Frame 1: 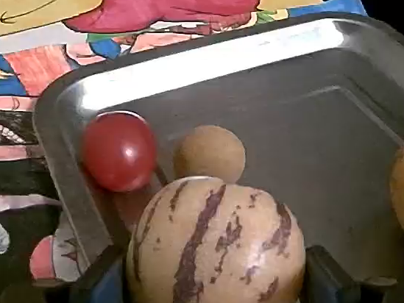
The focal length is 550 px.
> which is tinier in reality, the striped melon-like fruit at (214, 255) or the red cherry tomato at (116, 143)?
red cherry tomato
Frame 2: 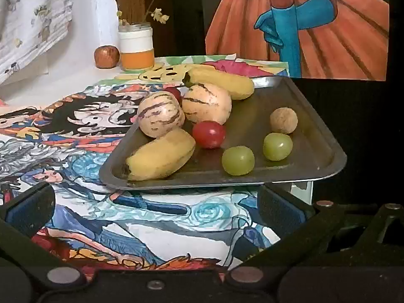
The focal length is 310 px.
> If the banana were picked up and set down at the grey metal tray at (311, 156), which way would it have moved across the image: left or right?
right
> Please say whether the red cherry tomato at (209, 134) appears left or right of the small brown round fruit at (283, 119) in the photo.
left
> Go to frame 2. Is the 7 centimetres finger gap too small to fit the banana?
No
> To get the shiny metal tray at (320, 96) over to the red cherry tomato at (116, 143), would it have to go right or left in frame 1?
left
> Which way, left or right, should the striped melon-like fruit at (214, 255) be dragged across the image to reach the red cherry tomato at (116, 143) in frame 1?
left
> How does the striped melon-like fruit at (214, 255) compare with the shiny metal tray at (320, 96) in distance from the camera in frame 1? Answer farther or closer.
closer
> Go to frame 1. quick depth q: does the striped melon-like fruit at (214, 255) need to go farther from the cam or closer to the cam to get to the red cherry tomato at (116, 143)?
farther
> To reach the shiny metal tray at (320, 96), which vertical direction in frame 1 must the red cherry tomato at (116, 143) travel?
up
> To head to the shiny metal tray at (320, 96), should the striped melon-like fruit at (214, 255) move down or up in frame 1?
up
